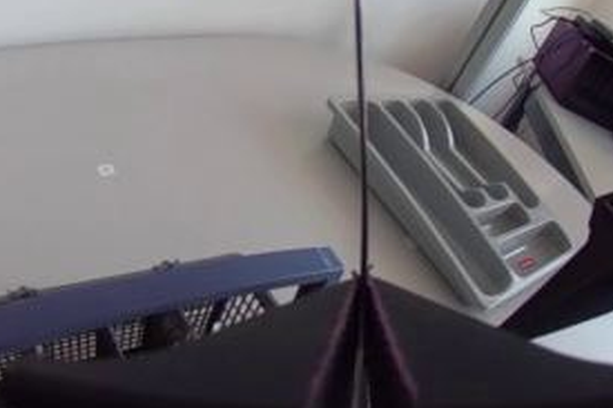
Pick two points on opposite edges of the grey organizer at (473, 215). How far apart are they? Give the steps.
Actual span ~ 33.9 cm
Edges: (377, 100), (528, 280)
Span in the image = sqrt((528 - 377)**2 + (280 - 100)**2) = 235 px
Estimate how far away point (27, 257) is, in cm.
37.9
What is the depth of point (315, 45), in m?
0.969
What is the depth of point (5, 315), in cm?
15.0
